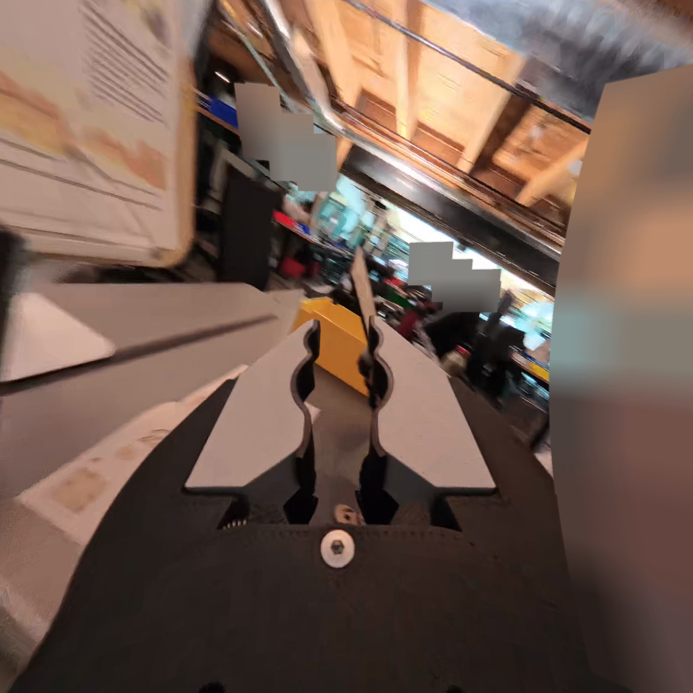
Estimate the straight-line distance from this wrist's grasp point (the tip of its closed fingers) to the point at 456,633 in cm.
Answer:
12.5

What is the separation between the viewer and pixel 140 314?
0.45 metres

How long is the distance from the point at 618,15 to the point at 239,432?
2825 millimetres

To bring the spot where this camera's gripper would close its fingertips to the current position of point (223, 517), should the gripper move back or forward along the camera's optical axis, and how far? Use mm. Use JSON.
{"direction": "back", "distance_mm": 94}

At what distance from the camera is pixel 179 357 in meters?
0.41

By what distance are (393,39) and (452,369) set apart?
15.969 feet

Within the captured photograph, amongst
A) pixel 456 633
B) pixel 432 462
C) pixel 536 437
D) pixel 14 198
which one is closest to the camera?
pixel 456 633

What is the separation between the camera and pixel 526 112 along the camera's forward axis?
3.70 m

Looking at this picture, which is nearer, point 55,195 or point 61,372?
point 55,195

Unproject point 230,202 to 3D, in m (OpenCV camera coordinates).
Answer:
(-0.355, -0.440, 0.890)

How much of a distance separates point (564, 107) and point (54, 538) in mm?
3241

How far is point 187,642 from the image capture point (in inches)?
1.60

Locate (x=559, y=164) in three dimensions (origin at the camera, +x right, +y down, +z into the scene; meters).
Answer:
(2.879, -2.459, 3.934)

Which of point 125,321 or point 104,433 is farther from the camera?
point 125,321

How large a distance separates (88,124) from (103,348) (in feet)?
0.74

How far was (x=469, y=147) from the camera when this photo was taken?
448.5cm

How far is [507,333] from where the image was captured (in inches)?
85.98

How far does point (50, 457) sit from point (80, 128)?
0.843 feet

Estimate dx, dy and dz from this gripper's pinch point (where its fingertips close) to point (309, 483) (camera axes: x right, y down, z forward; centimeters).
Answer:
(-4.2, 17.2, 18.1)

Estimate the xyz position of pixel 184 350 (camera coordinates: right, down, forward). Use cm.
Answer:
(-23.8, 0.6, 42.7)

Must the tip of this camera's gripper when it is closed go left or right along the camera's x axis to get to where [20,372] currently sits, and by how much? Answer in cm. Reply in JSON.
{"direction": "left", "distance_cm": 29.6}

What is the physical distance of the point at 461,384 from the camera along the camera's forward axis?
0.09 meters

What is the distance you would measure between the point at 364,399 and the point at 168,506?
55.9cm

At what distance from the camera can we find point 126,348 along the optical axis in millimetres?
368

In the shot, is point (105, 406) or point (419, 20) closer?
point (105, 406)

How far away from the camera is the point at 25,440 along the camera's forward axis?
8.79 inches

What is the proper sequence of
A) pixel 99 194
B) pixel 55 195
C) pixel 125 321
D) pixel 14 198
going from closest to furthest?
pixel 14 198 < pixel 55 195 < pixel 99 194 < pixel 125 321
